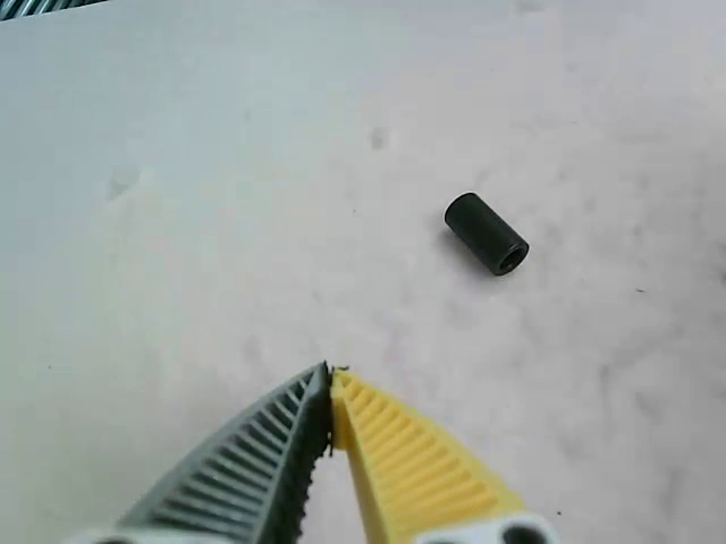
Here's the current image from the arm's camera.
I need to know which is nearer the camera, the spot at pixel column 580, row 223 or the spot at pixel column 517, row 443. -> spot at pixel column 517, row 443
how much behind the spot at pixel column 10, row 266 is the spot at pixel column 239, row 104
Measure in cm. Roughly is fine. Just the number. -> 4
Say which is nearer to the lens: the spot at pixel column 258, row 206 or the loose sleeve at column 487, row 232. -> loose sleeve at column 487, row 232
I want to know how far the spot at pixel column 258, row 206 is from the loose sleeve at column 487, row 232. Measure in cm. Roughly is fine. Just the number. -> 11
Find the distance between the spot at pixel column 565, row 302 and the camera. Measure in cm. Roughly is fine. Just the number. -> 20
Could you work out the distance between the spot at pixel column 239, row 104 and the spot at pixel column 517, row 443? Measure in cm. Roughly is fine. Just the number. -> 23
The spot at pixel column 607, row 350 is how far from the camera? Measure in cm. Roughly is fine. Just the number. -> 18
